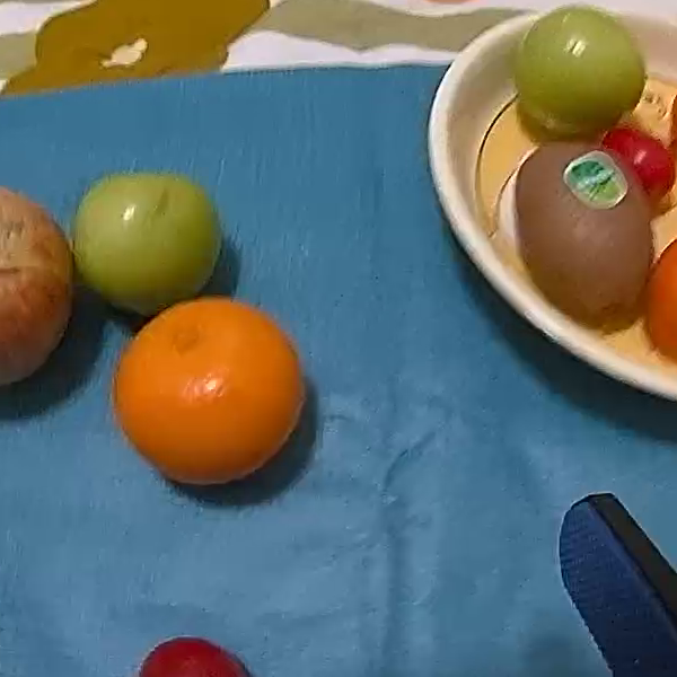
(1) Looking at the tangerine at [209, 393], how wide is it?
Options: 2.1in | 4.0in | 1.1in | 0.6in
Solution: 2.1in
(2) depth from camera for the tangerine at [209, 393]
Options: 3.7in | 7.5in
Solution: 7.5in
